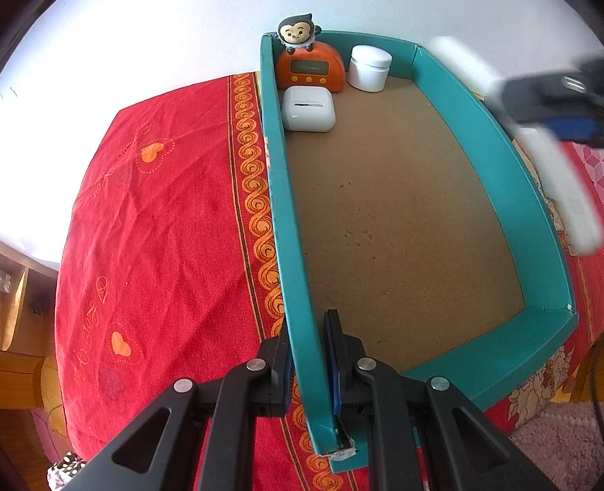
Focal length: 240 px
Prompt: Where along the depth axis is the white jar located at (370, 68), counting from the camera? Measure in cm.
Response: The white jar located at (370, 68) sits about 20 centimetres away.

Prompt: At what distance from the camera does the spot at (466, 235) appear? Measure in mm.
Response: The camera is 167 millimetres from the spot at (466, 235).

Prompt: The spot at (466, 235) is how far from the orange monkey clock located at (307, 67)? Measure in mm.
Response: The distance is about 216 millimetres.

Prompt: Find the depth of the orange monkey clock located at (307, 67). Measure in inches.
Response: Depth: 8 inches.

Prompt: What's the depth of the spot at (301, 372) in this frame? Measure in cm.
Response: 8 centimetres.

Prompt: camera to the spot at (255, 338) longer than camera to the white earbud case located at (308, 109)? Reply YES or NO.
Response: NO

